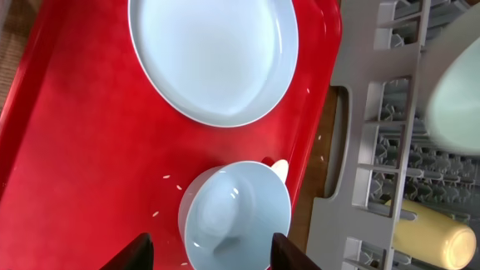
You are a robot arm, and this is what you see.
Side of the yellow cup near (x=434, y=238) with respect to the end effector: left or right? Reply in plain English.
I'm going with right.
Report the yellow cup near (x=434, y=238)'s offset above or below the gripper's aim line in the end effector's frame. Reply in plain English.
It's 16.3 cm down in the gripper's frame.
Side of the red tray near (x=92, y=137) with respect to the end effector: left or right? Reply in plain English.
I'm going with left.
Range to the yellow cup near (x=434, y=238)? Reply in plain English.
31.9 cm from the camera.
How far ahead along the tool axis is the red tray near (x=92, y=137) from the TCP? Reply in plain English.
It's 13.7 cm.
